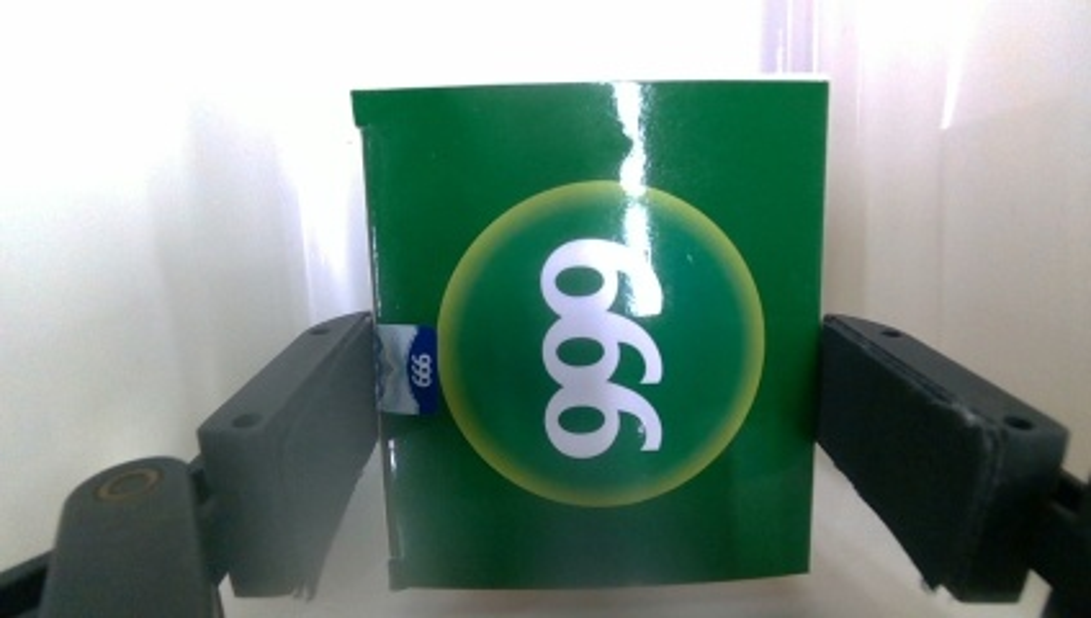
What gripper opening do I need for the green box?
Answer: 2.6 inches
What is the depth value of the green box?
Answer: 3.1 inches
